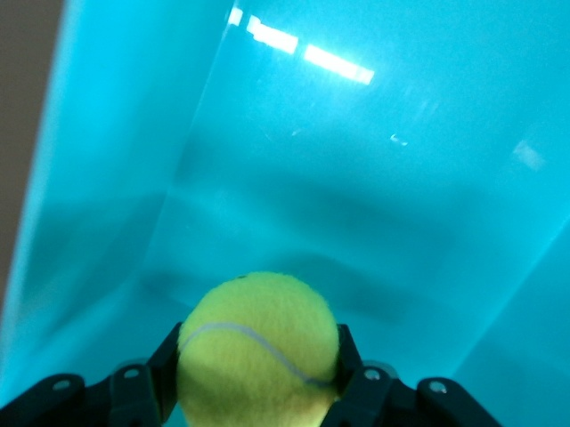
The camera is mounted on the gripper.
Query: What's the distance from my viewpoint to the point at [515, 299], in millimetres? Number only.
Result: 207
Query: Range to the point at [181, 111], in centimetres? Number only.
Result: 17.2
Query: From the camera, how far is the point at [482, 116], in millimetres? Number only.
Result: 183
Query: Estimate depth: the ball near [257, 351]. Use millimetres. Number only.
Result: 118
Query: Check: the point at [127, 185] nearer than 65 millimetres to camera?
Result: no
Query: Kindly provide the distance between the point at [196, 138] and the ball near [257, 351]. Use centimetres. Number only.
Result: 12.4
